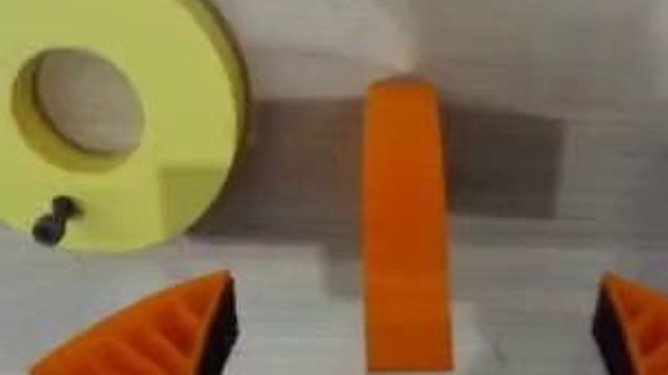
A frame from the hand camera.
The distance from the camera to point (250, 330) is 11.1 inches.
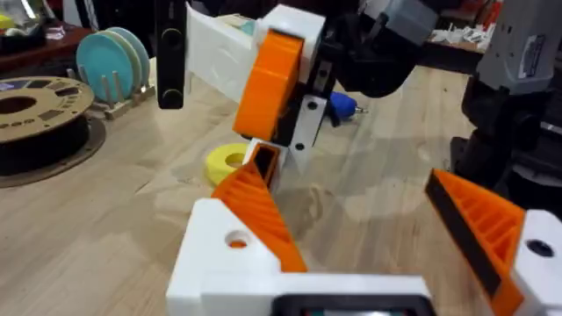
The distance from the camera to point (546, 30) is 12.9 inches.
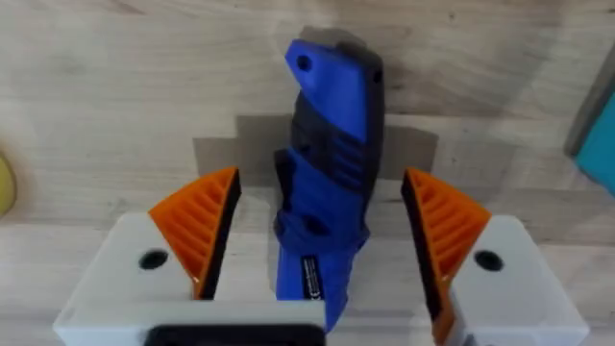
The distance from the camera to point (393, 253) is 10.2 inches.
